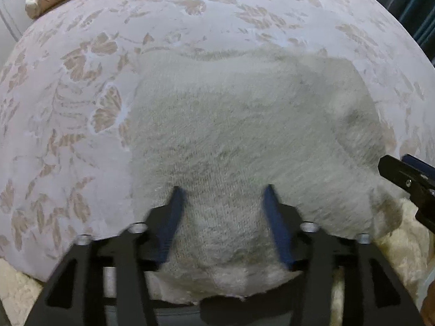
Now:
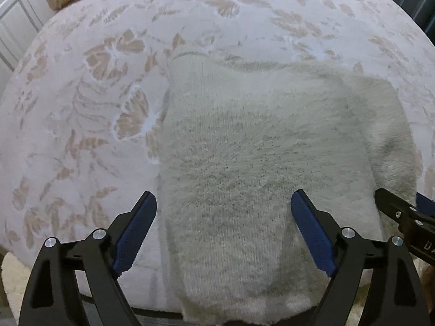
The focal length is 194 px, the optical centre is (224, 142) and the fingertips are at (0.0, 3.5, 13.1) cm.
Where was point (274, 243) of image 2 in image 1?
[234, 209]
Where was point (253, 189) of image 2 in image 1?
[210, 158]
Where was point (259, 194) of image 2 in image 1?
[216, 162]
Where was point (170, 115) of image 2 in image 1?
[140, 106]
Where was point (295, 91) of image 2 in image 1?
[250, 72]
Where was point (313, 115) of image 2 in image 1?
[267, 90]
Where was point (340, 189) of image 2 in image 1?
[301, 156]
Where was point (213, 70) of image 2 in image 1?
[177, 62]
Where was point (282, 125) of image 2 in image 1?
[234, 102]
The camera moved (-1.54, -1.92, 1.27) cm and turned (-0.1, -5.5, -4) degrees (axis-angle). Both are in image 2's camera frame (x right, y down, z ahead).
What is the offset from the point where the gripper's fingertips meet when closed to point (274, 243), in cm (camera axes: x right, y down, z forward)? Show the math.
Match in image 1: (234, 209)
Lens distortion: too large to triangulate
Depth ≈ 11.1 cm
Right of the camera ≈ 3.2 cm
Down from the camera ≈ 6.6 cm
Offset = (right, down, depth) - fingertips = (3.2, 6.6, 11.1) - (0.0, 3.5, 13.1) = (3.2, 3.1, -2.0) cm
Between the fingers? no
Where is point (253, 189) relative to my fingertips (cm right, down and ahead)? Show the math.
Match in image 1: (210, 158)
Lens distortion: small
Corrected for the turn = (210, 158) rotated by (0.1, 5.5, 4) degrees = (228, 157)
Shift in y = 157 - 189 = -32 px
Pixels from centre = 157 - 142 = 15 px
Depth = (focal length · move down - pixels from centre · move ahead) / shift = (194 · (-1.92) - 15 · 1.27) / (-32) = (-372.48 - 19.05) / (-32) = -391.53 / (-32) = 12.2 cm
Right of the camera ≈ 1.9 cm
Down from the camera ≈ 3.1 cm
Offset = (right, down, depth) - fingertips = (1.9, 3.1, 12.2) - (0.0, 3.5, 13.1) = (1.9, -0.4, -0.9) cm
Between the fingers? yes
